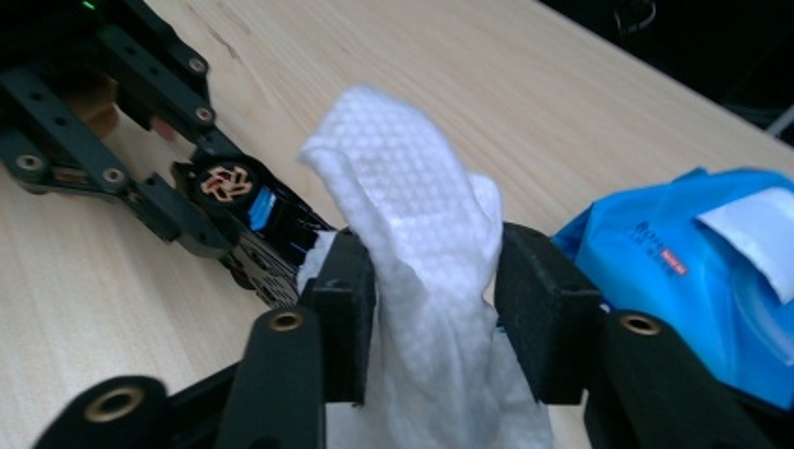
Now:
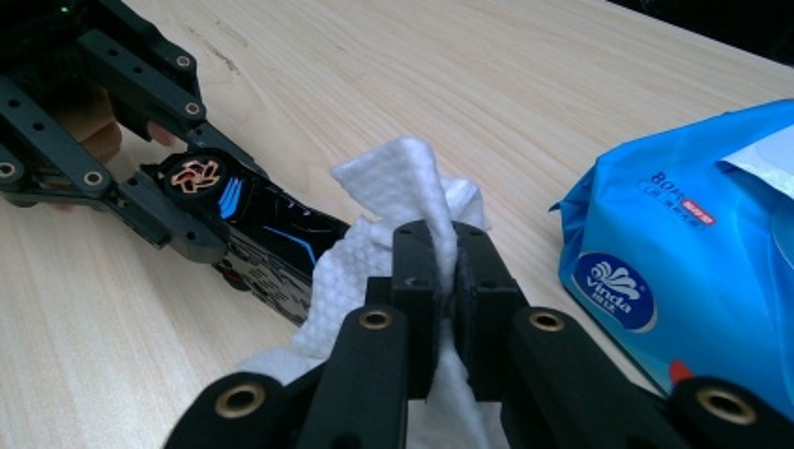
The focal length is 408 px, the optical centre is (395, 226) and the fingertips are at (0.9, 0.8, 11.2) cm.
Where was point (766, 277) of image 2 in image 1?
[726, 328]
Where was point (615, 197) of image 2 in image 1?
[605, 240]
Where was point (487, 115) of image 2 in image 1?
[483, 137]
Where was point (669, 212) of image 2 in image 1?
[649, 259]
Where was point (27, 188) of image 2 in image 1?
[47, 180]
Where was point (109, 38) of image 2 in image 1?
[127, 35]
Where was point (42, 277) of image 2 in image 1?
[30, 260]
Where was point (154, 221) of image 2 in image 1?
[168, 219]
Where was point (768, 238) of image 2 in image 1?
[728, 292]
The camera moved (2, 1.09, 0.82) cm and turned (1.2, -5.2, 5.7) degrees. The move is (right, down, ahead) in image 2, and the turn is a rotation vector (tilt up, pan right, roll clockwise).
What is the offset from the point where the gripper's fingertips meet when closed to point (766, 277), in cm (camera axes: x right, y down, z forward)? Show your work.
In image 1: (726, 328)
Lens distortion: small
Corrected for the turn = (726, 328) rotated by (-1.2, 5.2, -5.7) degrees = (804, 308)
Shift in x = 804 - 766 = 38 px
Pixels from centre = 804 - 395 = 409 px
Depth = (focal length × move right - pixels from centre × move ahead) / shift = (408 × 2 - 409 × 0.82) / 38 = (816 - 335.38) / 38 = 480.62 / 38 = 12.6 cm
Right of the camera ≈ 11.6 cm
Down from the camera ≈ 1.6 cm
Offset = (right, down, depth) - fingertips = (11.6, 1.6, 12.6) - (0.9, 0.8, 11.2) = (10.7, 0.8, 1.4) cm
Would closing now pinch that exact spot? no
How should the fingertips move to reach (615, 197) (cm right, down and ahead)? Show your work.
In image 1: (605, 240)
Lens distortion: small
Corrected for the turn = (605, 240) rotated by (-1.2, 5.2, -5.7) degrees = (655, 226)
Shift in x = 655 - 615 = 40 px
Pixels from centre = 655 - 395 = 260 px
Depth = (focal length × move right - pixels from centre × move ahead) / shift = (408 × 2 - 260 × 0.82) / 40 = (816 - 213.2) / 40 = 602.8 / 40 = 15.1 cm
Right of the camera = (x - centre x) × depth / focal length = (615 - 395) × 15.1 / 408 = 8.1 cm
Down from the camera = (y - centre y) × depth / focal length = (197 - 226) × 15.1 / 408 = -1.1 cm
Offset = (right, down, depth) - fingertips = (8.1, -1.1, 15.1) - (0.9, 0.8, 11.2) = (7.2, -1.9, 3.9) cm
Would closing now pinch that exact spot? no
